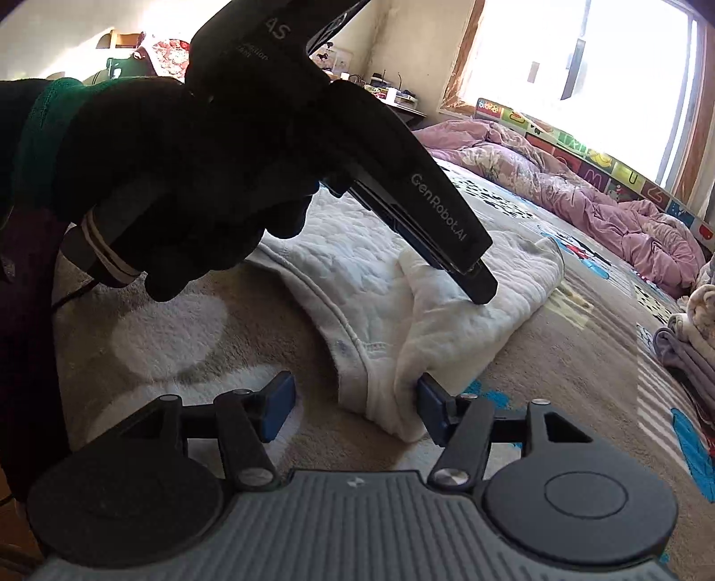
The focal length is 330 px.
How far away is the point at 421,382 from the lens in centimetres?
11.9

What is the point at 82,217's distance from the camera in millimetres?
111

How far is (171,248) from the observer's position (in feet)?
0.42

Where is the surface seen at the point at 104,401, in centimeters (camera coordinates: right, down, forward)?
(-11.0, 4.4, 11.2)

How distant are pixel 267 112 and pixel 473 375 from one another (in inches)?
5.41

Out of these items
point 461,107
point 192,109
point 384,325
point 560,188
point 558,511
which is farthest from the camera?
point 461,107

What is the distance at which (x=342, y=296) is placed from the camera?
19.0cm

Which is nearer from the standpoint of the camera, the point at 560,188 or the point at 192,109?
the point at 192,109

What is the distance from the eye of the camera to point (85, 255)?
0.12 metres

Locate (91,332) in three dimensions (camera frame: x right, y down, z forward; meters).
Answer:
(-0.139, 0.016, 0.136)

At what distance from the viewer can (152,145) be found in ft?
0.32

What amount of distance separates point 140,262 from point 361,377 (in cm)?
11.4

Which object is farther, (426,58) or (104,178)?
(426,58)

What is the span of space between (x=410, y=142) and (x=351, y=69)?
2474mm

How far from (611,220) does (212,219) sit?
153.2 centimetres

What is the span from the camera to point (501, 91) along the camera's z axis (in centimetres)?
153.3

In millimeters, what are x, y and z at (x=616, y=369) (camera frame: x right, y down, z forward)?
(245, 63, 234)

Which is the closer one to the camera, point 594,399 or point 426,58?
point 594,399

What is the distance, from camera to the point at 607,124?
1189mm

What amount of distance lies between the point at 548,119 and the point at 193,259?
1980mm

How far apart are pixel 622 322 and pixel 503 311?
1.125 ft

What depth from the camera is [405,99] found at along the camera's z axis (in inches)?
69.39

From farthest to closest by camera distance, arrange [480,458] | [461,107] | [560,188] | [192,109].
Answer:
1. [461,107]
2. [560,188]
3. [192,109]
4. [480,458]
